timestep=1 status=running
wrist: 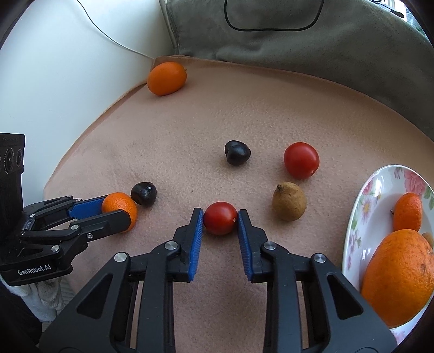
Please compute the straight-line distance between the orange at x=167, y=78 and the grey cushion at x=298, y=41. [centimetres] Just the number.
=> 23.1
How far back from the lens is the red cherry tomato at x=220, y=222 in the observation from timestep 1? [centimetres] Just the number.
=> 11.2
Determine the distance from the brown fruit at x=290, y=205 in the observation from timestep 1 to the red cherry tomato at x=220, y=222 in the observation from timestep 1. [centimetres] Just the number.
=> 5.0
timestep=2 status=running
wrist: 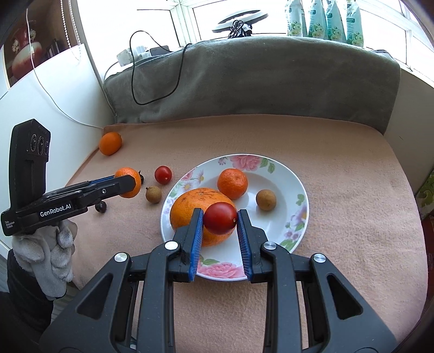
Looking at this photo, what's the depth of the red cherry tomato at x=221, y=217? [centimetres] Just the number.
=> 11.1
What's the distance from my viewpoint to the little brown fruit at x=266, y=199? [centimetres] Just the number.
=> 19.5
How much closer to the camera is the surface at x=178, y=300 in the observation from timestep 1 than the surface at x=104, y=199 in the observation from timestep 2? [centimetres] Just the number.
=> 19.6
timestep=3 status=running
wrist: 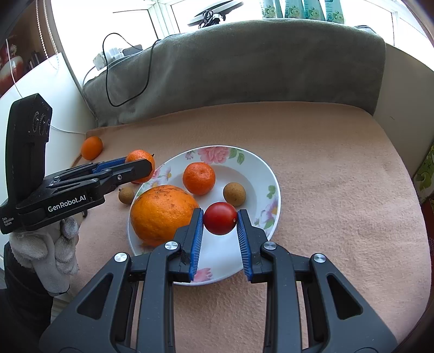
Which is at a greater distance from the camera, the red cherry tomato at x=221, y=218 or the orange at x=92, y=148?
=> orange
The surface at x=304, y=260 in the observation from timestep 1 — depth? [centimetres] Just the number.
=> 6.9
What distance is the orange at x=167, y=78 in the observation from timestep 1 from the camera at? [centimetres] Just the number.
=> 25.4
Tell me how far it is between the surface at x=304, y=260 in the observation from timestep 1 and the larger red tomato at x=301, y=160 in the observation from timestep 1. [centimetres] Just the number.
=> 8.5
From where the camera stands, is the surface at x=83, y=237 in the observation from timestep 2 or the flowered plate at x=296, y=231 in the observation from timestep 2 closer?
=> flowered plate at x=296, y=231 in the observation from timestep 2
